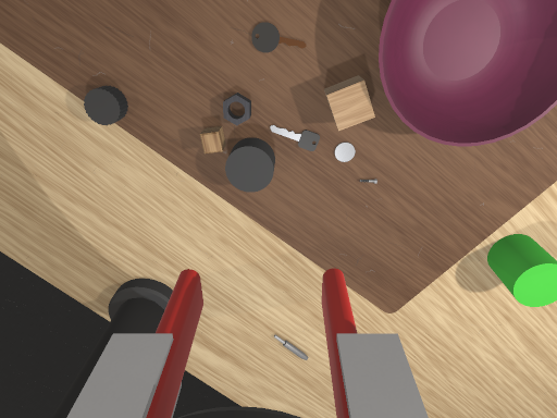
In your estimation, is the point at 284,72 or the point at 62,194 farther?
the point at 62,194

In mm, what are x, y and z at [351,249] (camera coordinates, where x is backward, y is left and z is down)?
(-443, -86, 48)

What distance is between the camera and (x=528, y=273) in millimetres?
379

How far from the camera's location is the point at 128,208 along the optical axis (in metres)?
0.43

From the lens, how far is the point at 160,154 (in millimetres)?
400

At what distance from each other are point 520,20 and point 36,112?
465 mm

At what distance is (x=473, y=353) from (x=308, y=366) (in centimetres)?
22.3

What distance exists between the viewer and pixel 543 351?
0.50 meters

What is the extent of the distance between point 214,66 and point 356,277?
0.936 ft

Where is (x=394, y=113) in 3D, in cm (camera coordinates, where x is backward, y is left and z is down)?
(-37.2, -11.4, -9.4)

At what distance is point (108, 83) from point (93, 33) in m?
0.04

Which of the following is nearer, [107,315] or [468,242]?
[468,242]

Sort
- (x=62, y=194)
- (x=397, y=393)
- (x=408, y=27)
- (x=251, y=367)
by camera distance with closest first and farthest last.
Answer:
(x=397, y=393)
(x=408, y=27)
(x=62, y=194)
(x=251, y=367)

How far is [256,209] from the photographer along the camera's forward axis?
0.42 meters

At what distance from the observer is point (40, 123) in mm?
391

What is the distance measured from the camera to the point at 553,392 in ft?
1.75

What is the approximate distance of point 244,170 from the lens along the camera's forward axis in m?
0.37
